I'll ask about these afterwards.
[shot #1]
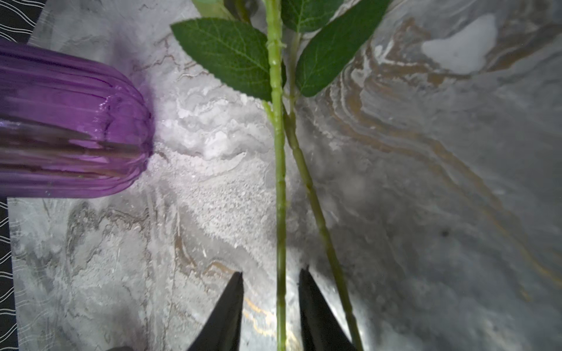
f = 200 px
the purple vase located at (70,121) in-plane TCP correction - left: 13.7 centimeters; up: 5.8 centimeters
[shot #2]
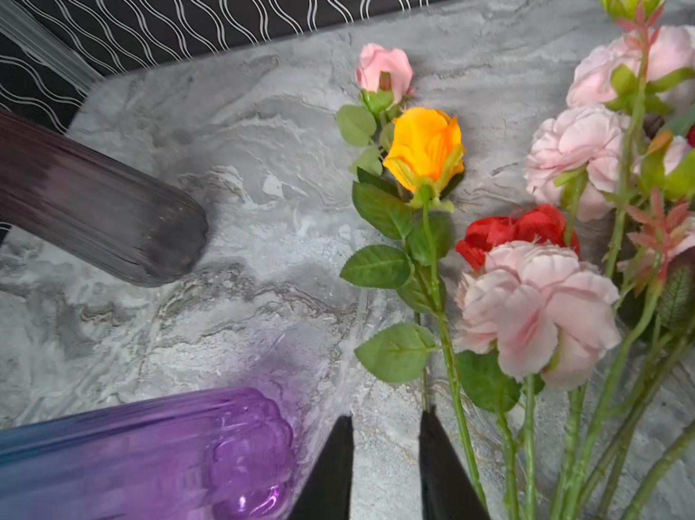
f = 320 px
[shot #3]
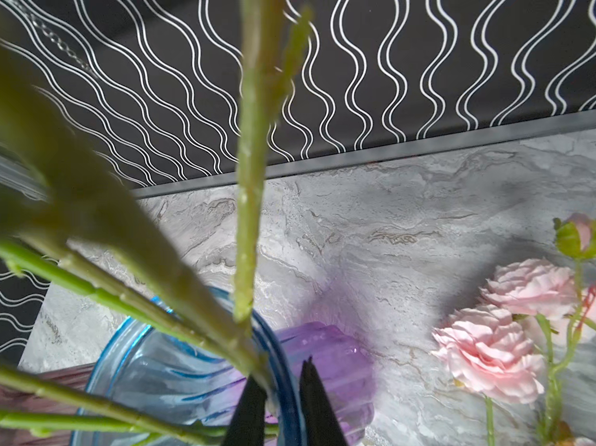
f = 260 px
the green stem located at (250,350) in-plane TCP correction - left: 1.3 centimeters; up: 1.2 centimeters
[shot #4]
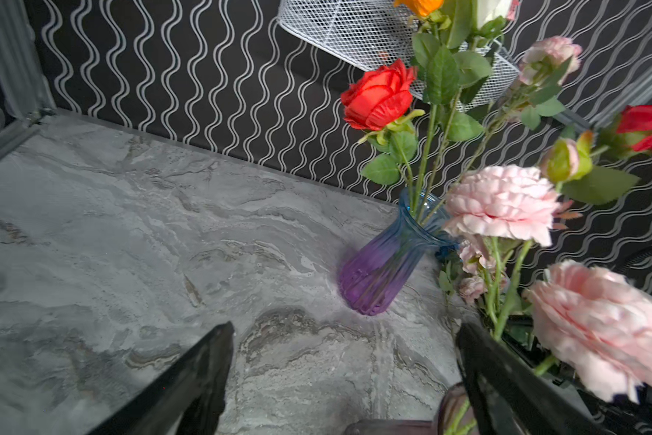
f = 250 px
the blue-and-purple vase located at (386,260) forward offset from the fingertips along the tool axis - 24.6 centimeters
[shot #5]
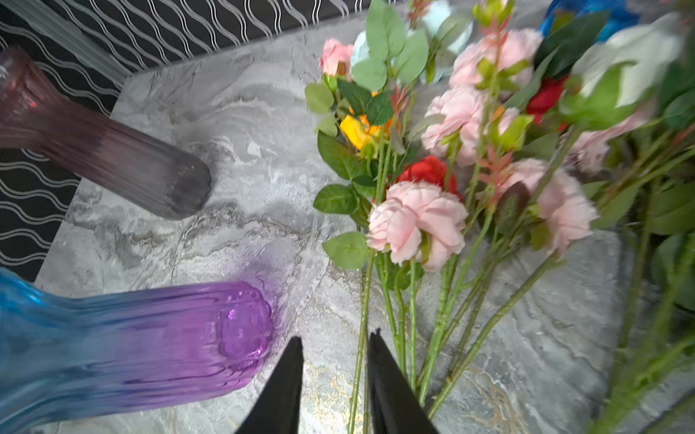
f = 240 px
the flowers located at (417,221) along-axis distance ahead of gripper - 10.1 centimeters
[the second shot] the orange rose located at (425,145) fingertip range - 20.4 centimeters
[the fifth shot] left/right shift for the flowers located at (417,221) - right: 6.0 centimeters
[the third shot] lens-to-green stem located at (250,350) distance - 9.1 centimeters
